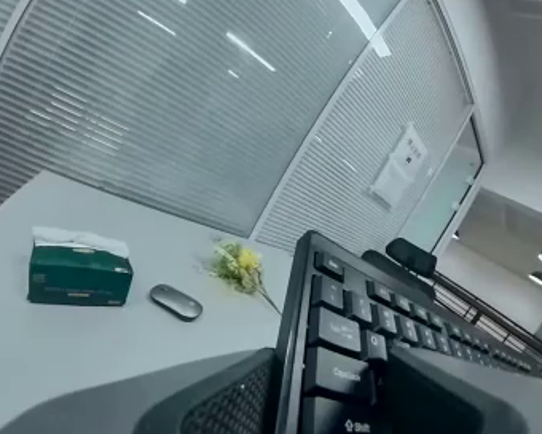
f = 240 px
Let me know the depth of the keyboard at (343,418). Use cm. About 6.9 cm.
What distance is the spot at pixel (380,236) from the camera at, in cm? About 151.1 cm.
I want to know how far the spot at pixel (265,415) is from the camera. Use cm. About 7.8 cm.
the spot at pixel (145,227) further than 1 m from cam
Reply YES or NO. NO.
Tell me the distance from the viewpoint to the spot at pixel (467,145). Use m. About 1.708 m.
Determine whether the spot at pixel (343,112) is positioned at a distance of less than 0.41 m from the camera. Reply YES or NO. NO.
